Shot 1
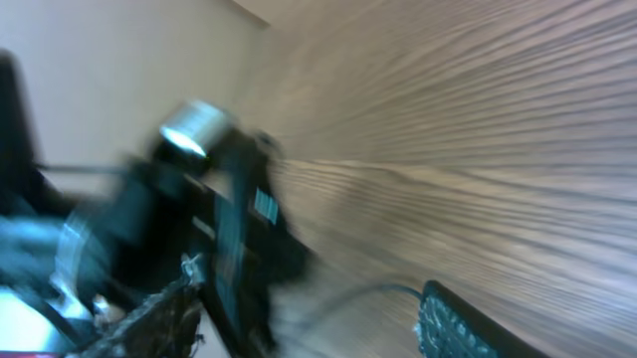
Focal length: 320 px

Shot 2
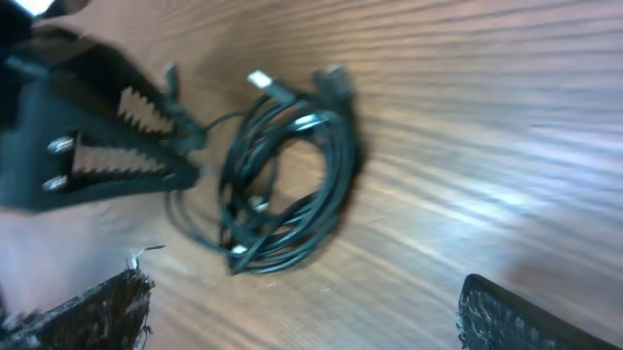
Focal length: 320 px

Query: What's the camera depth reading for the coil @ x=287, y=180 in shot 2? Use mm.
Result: Around 222mm.
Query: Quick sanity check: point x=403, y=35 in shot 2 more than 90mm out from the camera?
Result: Yes
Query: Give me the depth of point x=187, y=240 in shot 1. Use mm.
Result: Its depth is about 164mm.
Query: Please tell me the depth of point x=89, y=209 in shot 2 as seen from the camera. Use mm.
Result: It's roughly 410mm from the lens.
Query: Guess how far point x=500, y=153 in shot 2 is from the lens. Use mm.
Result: Somewhere near 149mm.
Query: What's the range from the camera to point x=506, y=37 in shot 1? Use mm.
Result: Maybe 230mm.
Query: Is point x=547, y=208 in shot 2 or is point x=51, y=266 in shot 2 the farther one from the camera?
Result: Point x=51, y=266 in shot 2, I'd say.
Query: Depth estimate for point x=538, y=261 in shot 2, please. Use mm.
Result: That's 134mm.
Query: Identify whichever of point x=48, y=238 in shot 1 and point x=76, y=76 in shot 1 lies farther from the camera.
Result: Point x=76, y=76 in shot 1 is farther.
